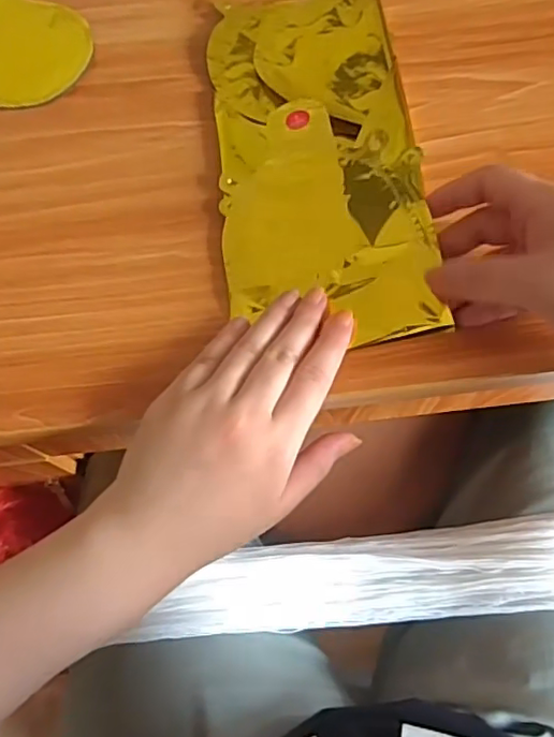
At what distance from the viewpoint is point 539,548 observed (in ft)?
1.642

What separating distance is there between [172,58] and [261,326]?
8.45 inches

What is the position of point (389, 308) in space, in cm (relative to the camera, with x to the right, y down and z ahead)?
(6.3, -3.4, 34.5)

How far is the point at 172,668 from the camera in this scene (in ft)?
1.541

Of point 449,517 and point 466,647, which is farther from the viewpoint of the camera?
point 449,517

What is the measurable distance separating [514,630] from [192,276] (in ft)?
1.202

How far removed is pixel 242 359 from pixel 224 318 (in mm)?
38

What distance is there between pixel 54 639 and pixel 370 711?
0.795 ft

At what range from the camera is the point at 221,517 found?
1.028 ft

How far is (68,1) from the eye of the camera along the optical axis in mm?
442

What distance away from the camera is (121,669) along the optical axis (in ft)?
1.586

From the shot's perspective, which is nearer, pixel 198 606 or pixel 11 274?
pixel 11 274

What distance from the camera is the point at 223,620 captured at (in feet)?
1.636

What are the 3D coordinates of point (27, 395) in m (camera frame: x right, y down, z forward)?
(-0.135, 0.014, 0.344)

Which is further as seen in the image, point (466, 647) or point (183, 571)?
point (466, 647)

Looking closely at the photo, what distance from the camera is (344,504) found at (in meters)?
0.604

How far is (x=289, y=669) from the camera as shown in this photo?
497 mm

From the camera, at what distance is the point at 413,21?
418 millimetres

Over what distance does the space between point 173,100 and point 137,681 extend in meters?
0.415

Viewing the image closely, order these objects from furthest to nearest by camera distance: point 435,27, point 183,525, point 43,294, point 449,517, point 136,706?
point 449,517, point 136,706, point 435,27, point 43,294, point 183,525

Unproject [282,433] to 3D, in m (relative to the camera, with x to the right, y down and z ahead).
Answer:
(0.003, 0.032, 0.311)

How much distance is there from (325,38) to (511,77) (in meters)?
0.128

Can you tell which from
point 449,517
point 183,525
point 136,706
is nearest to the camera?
point 183,525
